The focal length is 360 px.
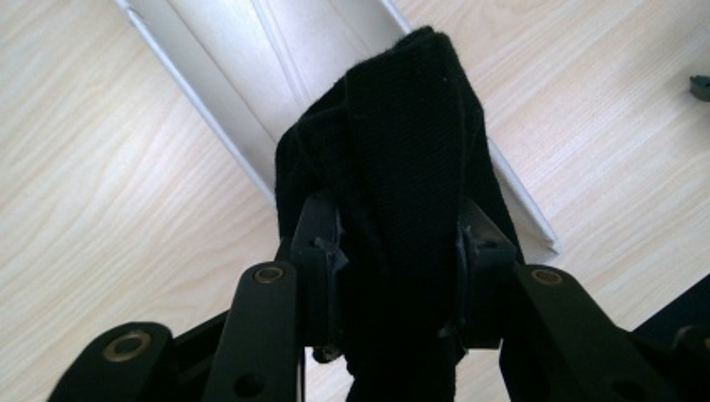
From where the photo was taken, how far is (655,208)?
272 millimetres

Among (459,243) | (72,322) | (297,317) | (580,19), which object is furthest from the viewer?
(72,322)

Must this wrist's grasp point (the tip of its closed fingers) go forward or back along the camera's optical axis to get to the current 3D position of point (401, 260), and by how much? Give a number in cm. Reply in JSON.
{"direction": "back", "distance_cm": 2.8}

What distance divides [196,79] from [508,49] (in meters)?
0.217

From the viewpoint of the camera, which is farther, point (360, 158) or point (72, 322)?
point (72, 322)

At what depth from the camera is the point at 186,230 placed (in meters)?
0.292

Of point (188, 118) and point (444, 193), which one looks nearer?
point (444, 193)

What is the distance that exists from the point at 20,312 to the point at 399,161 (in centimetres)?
38.1

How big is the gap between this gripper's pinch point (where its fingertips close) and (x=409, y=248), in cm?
2.9

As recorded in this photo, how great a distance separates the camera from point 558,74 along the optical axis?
0.878ft

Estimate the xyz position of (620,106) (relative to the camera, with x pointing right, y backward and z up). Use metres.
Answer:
(0.197, -0.268, 0.071)

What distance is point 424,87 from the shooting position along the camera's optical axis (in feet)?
0.270

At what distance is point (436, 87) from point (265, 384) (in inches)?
2.66

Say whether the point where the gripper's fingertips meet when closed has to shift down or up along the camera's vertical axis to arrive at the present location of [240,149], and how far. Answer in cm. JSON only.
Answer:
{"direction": "up", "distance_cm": 3.4}

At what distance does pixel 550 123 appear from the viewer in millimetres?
271

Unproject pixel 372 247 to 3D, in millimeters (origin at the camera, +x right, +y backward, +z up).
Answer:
(4, -87, -11)

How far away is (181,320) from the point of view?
0.978 ft

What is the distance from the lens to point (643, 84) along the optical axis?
0.872 ft

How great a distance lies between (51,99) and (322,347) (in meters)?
0.336

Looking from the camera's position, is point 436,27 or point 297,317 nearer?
point 297,317

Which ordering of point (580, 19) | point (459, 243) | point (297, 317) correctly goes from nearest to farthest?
point (297, 317) < point (459, 243) < point (580, 19)

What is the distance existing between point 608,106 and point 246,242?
29.4cm

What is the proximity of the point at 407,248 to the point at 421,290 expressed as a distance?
0.011m

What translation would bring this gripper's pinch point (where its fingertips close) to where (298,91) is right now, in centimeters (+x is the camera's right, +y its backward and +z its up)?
(-5.1, -15.7, 8.9)

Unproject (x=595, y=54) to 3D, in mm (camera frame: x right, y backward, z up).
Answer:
(177, -265, 108)

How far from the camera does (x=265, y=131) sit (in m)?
0.271

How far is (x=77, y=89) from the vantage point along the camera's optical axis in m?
0.288
